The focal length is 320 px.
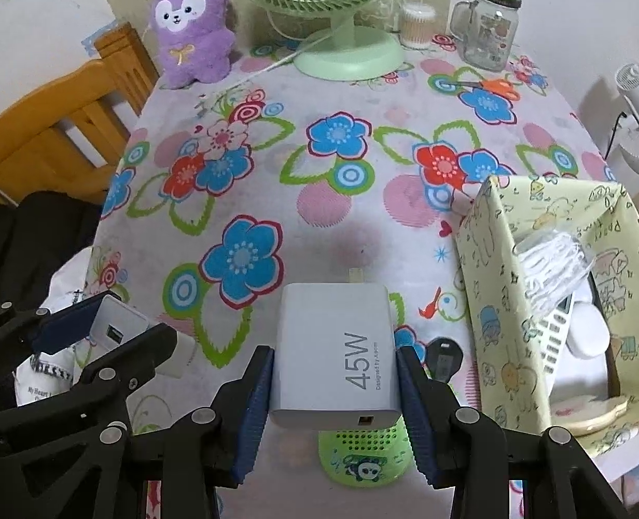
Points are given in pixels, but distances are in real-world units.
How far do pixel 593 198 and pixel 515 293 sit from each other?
0.139 m

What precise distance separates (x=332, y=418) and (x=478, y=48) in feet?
1.742

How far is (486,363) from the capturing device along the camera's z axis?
0.674ft

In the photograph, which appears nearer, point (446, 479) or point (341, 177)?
point (446, 479)

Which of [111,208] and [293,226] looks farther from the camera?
[111,208]

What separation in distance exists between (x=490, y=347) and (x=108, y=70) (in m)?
0.700

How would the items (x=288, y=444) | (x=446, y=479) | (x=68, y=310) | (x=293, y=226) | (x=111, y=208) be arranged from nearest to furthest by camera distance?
(x=446, y=479), (x=68, y=310), (x=288, y=444), (x=293, y=226), (x=111, y=208)

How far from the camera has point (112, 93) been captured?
0.507 meters

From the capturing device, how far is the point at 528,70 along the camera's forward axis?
40.4cm

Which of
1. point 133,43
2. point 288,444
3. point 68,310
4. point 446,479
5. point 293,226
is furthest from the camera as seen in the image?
point 133,43

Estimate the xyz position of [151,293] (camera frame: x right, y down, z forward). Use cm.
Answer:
(-17.3, 3.3, 29.6)

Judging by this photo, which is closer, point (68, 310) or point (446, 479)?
point (446, 479)

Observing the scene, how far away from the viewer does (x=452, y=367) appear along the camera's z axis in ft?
0.757

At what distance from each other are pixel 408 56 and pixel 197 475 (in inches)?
21.78

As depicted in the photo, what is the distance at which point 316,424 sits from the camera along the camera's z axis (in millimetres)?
105

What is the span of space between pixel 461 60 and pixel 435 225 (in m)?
0.346

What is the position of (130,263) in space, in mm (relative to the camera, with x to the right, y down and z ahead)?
(-213, 2, 316)

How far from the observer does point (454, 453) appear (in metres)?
0.062

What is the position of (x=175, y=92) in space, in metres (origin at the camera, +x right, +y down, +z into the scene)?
(-0.249, -0.288, 0.455)

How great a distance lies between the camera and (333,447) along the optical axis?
21.4cm

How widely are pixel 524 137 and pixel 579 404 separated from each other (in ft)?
1.070

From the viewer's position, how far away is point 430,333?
9.84 inches

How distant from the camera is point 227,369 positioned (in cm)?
25.6
